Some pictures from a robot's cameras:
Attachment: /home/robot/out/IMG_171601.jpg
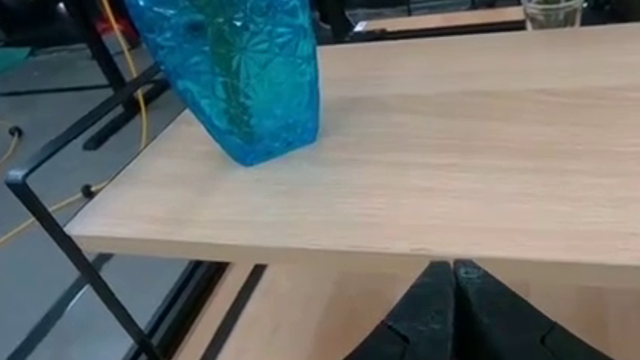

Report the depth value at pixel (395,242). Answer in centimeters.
18.5 centimeters
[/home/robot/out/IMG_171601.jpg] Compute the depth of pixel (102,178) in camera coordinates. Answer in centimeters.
246.0 centimeters
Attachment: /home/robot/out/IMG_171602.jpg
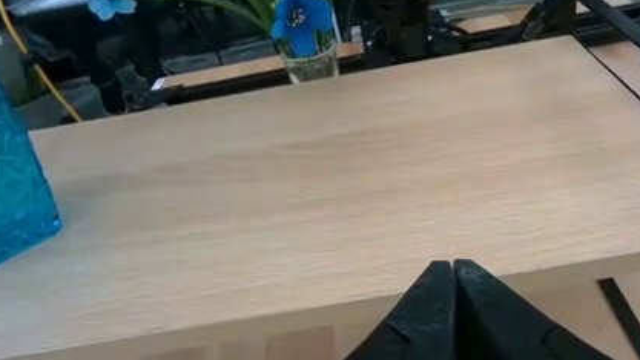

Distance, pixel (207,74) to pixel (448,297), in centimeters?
75.8 centimeters
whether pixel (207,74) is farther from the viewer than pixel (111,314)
yes
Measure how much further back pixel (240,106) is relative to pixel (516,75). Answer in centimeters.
4.7 centimeters
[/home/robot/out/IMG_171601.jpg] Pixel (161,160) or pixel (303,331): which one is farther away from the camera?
pixel (303,331)
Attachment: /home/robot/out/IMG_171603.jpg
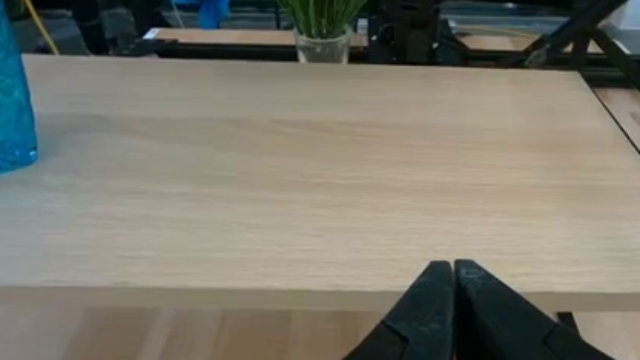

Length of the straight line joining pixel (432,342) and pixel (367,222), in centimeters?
14.2 centimeters
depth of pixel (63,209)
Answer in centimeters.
22.3 centimeters
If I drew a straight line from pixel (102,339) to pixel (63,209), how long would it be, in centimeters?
16.0 centimeters
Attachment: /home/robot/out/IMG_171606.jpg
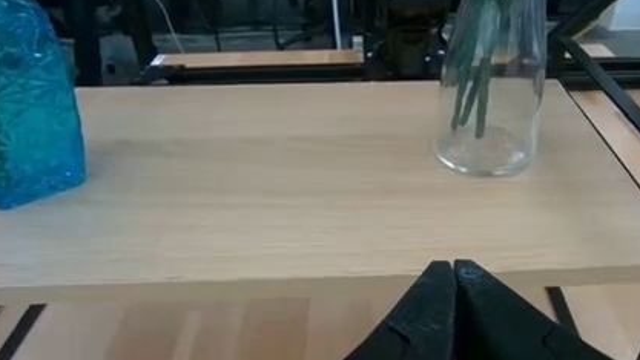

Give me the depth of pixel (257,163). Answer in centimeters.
29.1 centimeters
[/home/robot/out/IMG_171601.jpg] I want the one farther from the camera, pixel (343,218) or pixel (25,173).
pixel (25,173)
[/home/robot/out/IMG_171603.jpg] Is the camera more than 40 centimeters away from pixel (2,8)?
no
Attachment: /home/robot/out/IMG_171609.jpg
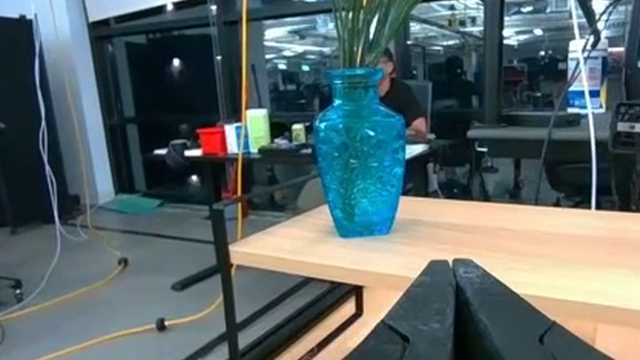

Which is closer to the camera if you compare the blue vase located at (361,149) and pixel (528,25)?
the blue vase located at (361,149)
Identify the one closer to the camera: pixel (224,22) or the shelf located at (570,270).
the shelf located at (570,270)
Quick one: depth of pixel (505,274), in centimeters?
29.2 centimeters
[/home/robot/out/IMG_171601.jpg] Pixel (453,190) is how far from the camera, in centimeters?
20.0 centimeters
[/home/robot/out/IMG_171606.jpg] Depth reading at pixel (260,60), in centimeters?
79.8 centimeters
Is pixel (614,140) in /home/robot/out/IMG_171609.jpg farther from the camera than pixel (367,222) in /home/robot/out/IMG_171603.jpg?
yes
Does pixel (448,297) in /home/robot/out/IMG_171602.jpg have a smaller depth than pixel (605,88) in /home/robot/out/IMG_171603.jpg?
yes
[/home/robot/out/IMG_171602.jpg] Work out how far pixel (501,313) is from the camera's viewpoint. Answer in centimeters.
7.4 centimeters
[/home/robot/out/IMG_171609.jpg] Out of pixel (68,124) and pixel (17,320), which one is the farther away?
pixel (68,124)
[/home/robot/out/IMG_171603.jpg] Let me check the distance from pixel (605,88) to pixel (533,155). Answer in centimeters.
48.3 centimeters
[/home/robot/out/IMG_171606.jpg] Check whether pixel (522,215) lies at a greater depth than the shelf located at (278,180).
no
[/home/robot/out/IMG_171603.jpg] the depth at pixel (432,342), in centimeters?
6.6 centimeters
